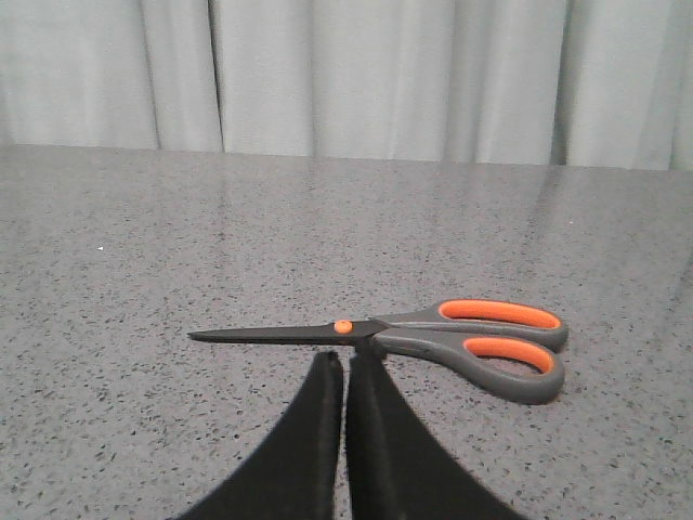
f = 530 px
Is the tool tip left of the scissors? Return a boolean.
True

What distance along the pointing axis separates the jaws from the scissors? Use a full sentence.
To be level with the scissors, the gripper must still advance 0.154 m.

